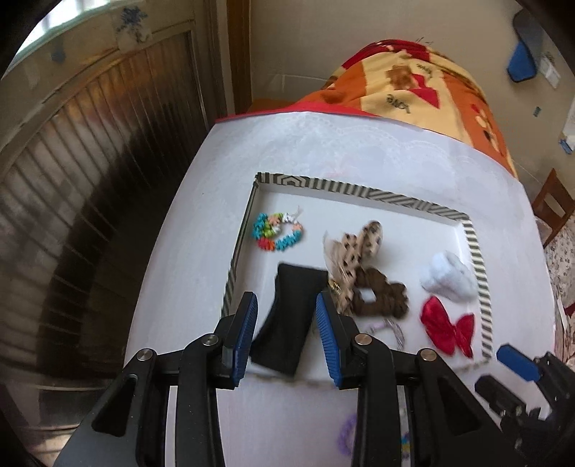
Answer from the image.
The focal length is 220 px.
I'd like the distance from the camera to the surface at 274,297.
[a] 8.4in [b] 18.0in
[a] 8.4in
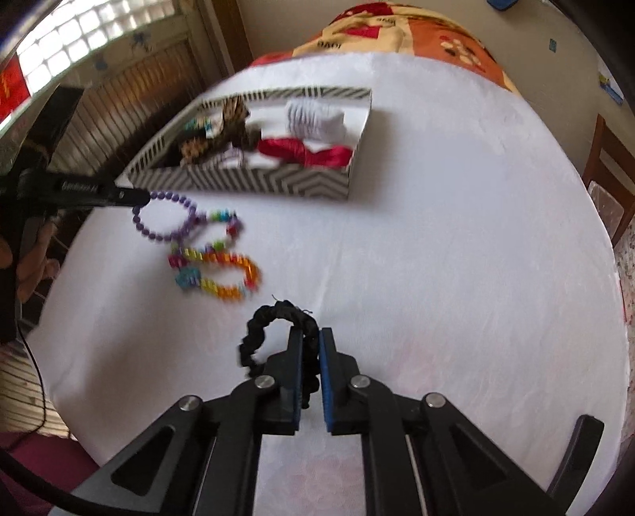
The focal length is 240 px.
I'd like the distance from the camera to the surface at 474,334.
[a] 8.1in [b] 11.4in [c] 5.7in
[c] 5.7in
